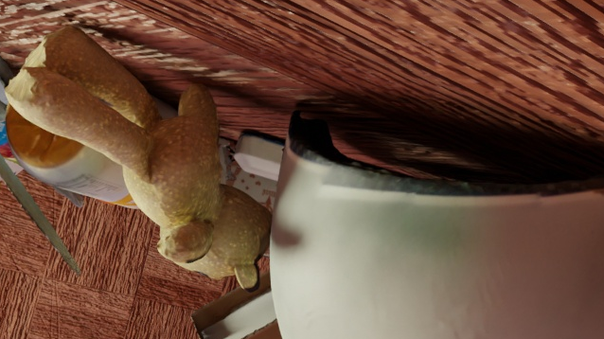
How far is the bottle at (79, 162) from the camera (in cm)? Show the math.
Endpoints: (8, 135), (136, 207)
Real size ≈ 8.7 cm
Size in pixels = √((136 - 8)² + (207 - 135)²) = 147 px
Focal length ≈ 870 px
Depth = focal length · real size / size in pixels = 870 · 8.7 / 147 = 51.5 cm
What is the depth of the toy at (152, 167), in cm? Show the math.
Endpoints: (46, 37), (266, 251)
Real size ≈ 14.4 cm
Size in pixels = √((266 - 46)² + (251 - 37)²) = 307 px
Depth = focal length · real size / size in pixels = 870 · 14.4 / 307 = 40.8 cm
